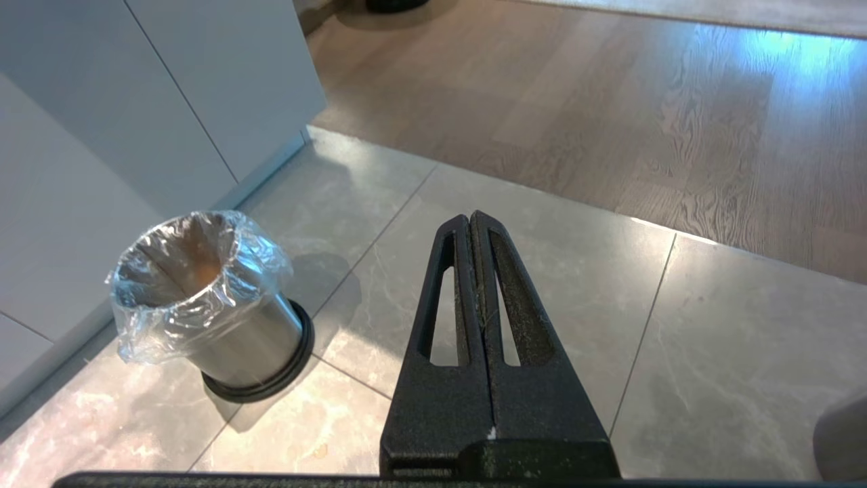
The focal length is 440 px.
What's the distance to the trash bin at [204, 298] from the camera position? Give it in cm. Close to 60 centimetres.
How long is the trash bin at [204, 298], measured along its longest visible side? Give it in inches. 14 inches end to end.
